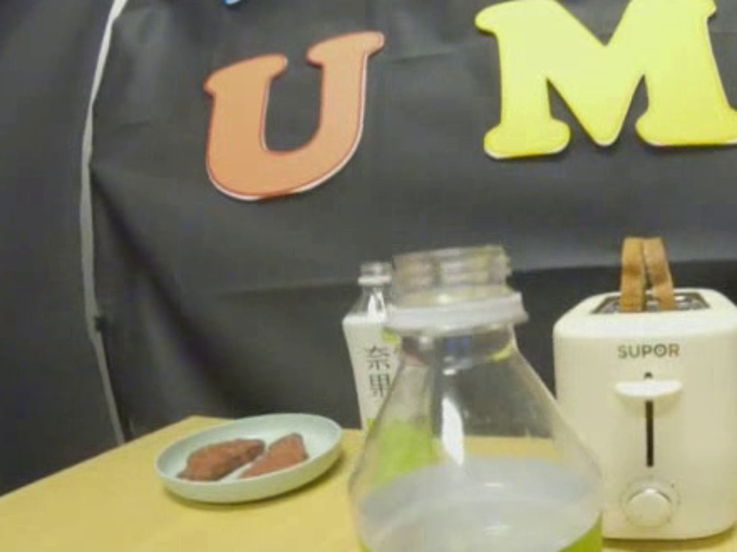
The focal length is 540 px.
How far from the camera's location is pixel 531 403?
0.121 m

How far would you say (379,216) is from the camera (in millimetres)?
715

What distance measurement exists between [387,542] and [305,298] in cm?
64.9

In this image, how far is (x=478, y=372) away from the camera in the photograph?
0.123 metres

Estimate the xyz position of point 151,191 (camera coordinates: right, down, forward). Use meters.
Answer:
(-0.387, -0.180, 0.883)

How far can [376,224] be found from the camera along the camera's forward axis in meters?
0.716

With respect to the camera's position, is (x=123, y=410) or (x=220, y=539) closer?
(x=220, y=539)

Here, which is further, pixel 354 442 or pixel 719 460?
pixel 354 442

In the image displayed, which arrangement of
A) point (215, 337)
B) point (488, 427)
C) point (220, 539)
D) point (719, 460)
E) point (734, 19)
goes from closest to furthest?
point (488, 427)
point (719, 460)
point (220, 539)
point (734, 19)
point (215, 337)

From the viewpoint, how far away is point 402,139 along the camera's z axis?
27.99 inches

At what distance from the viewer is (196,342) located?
83.9 centimetres

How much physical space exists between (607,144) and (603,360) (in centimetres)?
40.1

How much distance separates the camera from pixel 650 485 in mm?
297

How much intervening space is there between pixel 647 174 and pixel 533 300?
226 millimetres

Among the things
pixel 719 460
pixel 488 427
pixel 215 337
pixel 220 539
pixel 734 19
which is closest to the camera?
pixel 488 427

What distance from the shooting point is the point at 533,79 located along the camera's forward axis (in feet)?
2.113

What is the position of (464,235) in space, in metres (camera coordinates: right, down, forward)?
(0.117, -0.060, 0.666)

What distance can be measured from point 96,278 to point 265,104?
47.1cm

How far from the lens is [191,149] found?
34.01 inches

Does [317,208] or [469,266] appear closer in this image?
[469,266]

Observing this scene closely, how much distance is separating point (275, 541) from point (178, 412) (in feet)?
1.743

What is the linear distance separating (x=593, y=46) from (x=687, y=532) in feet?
2.154

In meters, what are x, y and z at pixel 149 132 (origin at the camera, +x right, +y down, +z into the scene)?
(-0.418, -0.311, 0.906)
